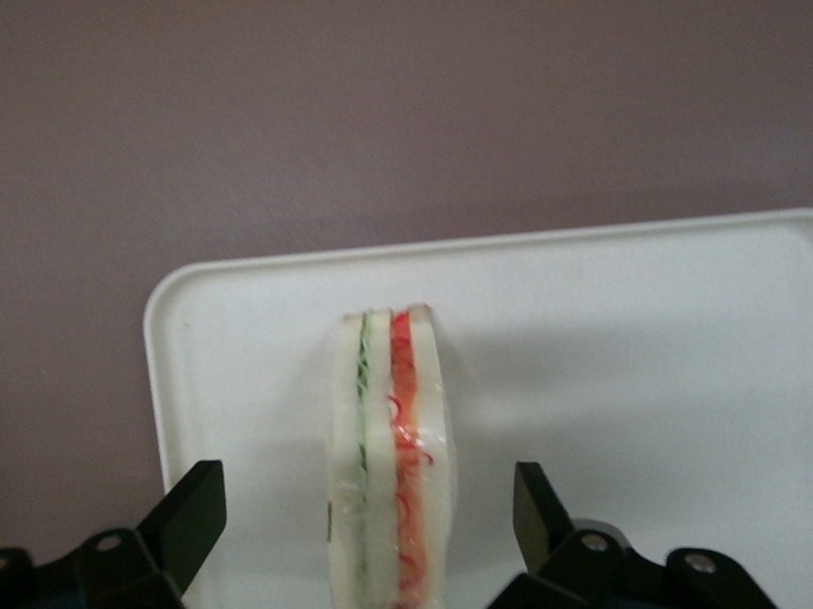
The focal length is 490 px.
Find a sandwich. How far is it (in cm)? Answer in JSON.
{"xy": [388, 445], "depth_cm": 18.7}
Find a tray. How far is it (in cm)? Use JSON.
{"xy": [635, 355], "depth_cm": 27.0}
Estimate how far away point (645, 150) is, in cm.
26.4
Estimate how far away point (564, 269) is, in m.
0.266
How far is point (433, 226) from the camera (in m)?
0.265
